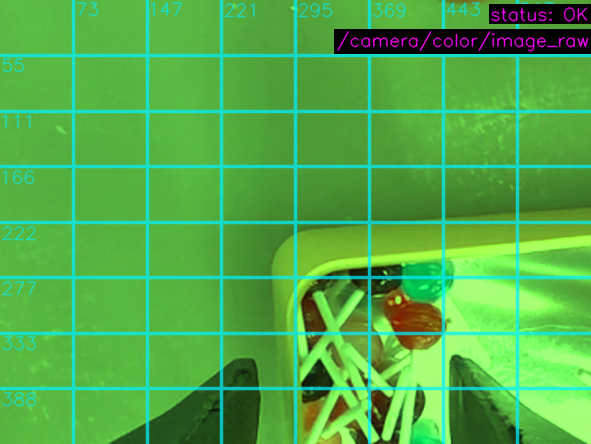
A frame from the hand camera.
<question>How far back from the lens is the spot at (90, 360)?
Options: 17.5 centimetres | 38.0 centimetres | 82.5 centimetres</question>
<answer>17.5 centimetres</answer>
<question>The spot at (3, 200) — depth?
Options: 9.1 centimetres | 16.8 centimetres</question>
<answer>16.8 centimetres</answer>
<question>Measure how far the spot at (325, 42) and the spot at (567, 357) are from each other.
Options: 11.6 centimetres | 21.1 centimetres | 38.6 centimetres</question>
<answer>11.6 centimetres</answer>
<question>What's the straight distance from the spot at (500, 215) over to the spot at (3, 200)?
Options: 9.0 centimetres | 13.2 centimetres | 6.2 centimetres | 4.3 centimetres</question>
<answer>13.2 centimetres</answer>
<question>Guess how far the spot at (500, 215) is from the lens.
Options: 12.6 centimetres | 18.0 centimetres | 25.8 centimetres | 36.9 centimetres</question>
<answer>18.0 centimetres</answer>
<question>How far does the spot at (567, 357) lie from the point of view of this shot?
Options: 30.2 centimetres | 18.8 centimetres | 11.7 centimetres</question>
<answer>18.8 centimetres</answer>
